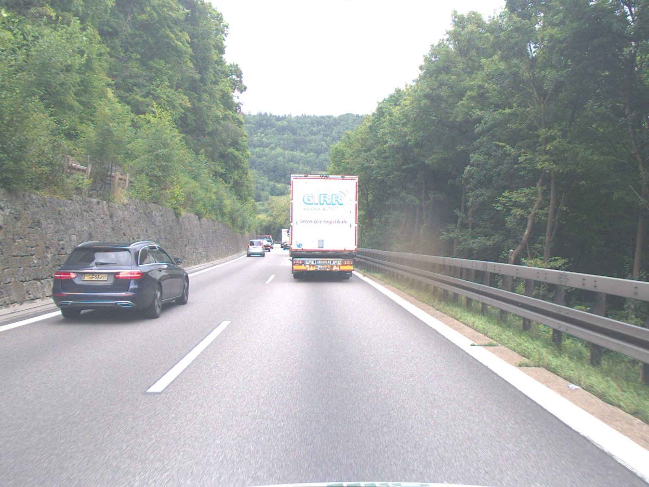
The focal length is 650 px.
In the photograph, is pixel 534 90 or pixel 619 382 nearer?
pixel 619 382

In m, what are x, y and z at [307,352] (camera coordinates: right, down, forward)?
(-0.25, 1.50, 9.50)

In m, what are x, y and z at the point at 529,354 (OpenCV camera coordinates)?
(2.81, 1.45, 8.90)

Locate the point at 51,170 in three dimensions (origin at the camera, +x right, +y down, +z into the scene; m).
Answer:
(-8.01, -2.05, 19.47)

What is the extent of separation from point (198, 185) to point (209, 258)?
9.11 metres

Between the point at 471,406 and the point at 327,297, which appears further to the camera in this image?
the point at 327,297

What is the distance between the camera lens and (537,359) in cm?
856

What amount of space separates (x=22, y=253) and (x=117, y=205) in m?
9.64

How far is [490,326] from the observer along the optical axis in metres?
11.6

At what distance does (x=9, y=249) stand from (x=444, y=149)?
23.2 meters

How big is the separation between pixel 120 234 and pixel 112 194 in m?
2.13

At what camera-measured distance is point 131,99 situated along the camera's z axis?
1965 inches

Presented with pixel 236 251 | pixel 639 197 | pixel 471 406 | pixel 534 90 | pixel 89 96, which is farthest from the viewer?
pixel 236 251

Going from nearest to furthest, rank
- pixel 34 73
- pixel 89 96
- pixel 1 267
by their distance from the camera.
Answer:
pixel 1 267
pixel 34 73
pixel 89 96

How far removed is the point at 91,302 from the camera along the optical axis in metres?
11.0

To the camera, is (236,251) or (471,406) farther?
(236,251)

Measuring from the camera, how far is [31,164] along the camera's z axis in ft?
55.4

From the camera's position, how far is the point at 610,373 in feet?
24.4

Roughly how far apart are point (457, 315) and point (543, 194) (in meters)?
9.29

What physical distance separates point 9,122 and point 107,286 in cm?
787

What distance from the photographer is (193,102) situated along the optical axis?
2526 inches

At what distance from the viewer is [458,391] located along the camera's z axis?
7.02 m

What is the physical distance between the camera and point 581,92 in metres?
18.6
